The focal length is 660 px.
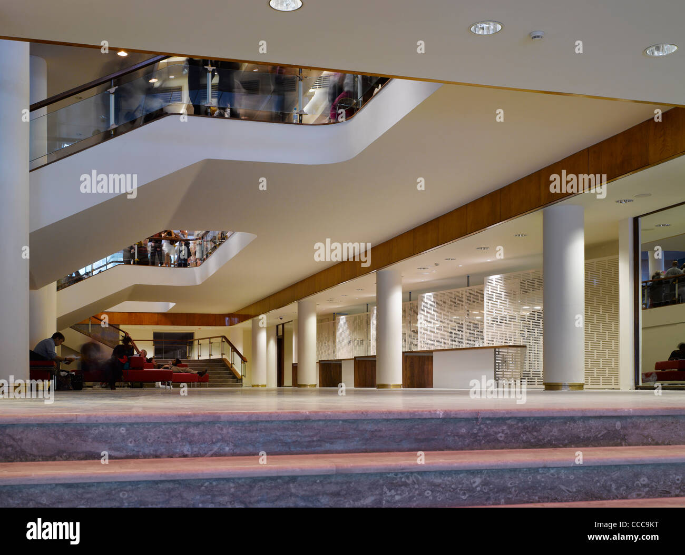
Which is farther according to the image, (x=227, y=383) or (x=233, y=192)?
(x=227, y=383)

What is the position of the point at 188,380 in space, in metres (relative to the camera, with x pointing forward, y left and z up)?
(19.73, 4.59, -3.08)

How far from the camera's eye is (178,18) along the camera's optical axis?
5.18m

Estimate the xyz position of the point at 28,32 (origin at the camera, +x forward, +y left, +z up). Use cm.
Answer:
(536, 255, 198)

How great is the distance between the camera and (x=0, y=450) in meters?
2.80

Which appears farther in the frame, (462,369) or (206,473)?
(462,369)

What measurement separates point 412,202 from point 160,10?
6650 millimetres

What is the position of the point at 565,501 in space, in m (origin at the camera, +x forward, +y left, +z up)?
(2.89, -0.97, -0.98)

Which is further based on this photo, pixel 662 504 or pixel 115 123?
pixel 115 123

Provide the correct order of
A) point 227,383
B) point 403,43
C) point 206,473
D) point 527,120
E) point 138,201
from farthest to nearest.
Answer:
point 227,383 > point 138,201 > point 527,120 > point 403,43 > point 206,473

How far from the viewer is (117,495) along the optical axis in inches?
98.5

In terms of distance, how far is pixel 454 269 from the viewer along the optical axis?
614 inches

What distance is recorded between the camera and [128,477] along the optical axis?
2.51 meters

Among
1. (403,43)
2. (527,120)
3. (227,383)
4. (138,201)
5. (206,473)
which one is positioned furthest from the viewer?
(227,383)

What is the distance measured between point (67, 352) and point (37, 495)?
42.1 ft

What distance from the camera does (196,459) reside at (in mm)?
2879

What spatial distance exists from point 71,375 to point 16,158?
652 cm

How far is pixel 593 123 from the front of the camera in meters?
7.70

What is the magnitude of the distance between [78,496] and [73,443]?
0.44 meters

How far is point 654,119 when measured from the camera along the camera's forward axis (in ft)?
24.8

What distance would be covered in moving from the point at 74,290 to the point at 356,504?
13.7 metres

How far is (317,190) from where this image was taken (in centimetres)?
1016

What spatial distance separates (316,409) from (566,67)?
4.22 m
